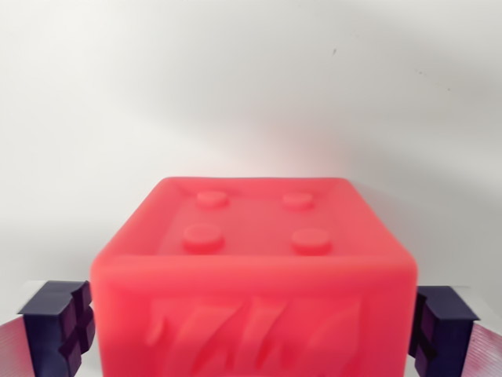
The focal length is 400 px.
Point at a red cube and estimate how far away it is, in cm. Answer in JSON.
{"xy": [251, 236], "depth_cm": 8.0}
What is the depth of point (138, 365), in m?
0.071
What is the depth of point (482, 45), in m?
0.103
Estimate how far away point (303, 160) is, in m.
0.112
